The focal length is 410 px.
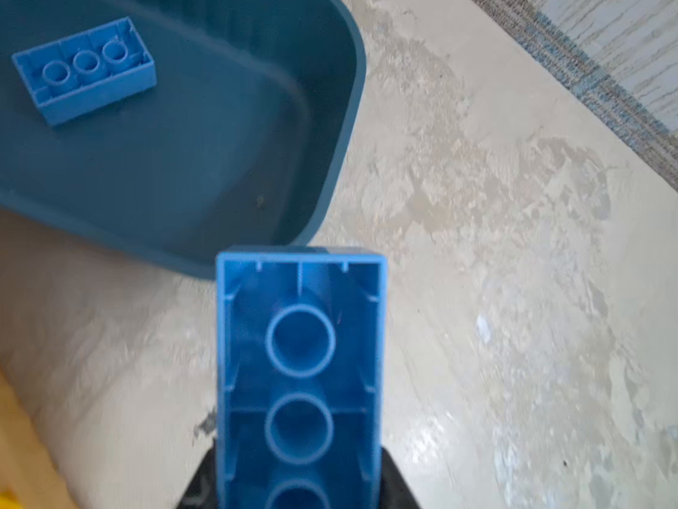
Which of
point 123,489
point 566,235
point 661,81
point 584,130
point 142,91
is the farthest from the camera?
point 661,81

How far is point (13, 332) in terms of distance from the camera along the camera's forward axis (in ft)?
0.61

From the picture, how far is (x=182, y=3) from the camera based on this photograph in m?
0.23

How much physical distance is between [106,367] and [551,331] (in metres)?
0.27

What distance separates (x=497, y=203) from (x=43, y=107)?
0.29 metres

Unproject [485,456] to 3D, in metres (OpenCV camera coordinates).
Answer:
(0.084, 0.110, 0.256)

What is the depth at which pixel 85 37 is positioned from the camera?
0.20 metres

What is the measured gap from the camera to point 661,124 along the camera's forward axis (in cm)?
39.8

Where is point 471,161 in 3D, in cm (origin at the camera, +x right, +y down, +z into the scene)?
(9.4, -6.4, 30.4)

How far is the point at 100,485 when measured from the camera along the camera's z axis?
0.19 metres

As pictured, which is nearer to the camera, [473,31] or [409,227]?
[409,227]

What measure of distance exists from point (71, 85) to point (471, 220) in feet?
0.85

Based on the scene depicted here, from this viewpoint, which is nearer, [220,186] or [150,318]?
[150,318]

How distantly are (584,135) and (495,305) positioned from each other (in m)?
0.17

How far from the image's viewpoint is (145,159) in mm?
222

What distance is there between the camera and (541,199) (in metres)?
0.32

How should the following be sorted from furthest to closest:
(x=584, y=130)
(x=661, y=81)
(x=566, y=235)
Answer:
1. (x=661, y=81)
2. (x=584, y=130)
3. (x=566, y=235)

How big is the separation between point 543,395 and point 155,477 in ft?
0.77

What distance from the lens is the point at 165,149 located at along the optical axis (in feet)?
0.75

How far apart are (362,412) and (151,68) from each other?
21.3cm

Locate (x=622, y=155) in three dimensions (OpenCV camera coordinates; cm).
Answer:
(22.8, -7.7, 35.6)

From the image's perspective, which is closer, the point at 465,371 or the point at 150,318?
the point at 150,318

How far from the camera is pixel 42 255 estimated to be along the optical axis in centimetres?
19.7
